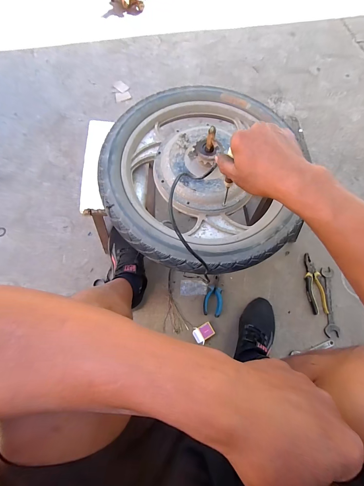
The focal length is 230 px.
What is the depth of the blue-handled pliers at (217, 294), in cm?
71.9
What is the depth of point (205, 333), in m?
0.677
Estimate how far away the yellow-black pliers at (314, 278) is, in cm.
74.5
